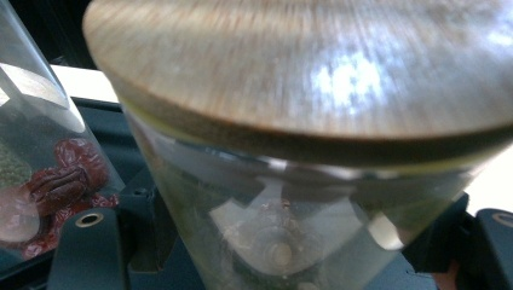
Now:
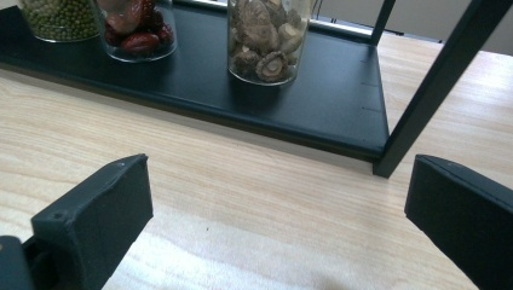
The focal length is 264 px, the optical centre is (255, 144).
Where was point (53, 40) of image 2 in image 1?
out of view
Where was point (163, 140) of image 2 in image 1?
out of view
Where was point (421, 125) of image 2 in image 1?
out of view
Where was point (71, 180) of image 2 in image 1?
out of view
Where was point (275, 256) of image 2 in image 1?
out of view
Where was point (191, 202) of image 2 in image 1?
out of view
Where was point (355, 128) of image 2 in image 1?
out of view
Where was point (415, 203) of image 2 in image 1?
on the gripper
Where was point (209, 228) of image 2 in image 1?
out of view
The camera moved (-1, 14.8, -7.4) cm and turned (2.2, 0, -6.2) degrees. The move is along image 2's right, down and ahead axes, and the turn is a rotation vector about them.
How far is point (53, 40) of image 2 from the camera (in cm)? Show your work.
Match in image 1: out of view, so can't triangulate
Estimated depth ≈ 23.7 cm
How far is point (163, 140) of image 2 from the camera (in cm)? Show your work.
Match in image 1: out of view, so can't triangulate
Estimated depth ≈ 17.4 cm
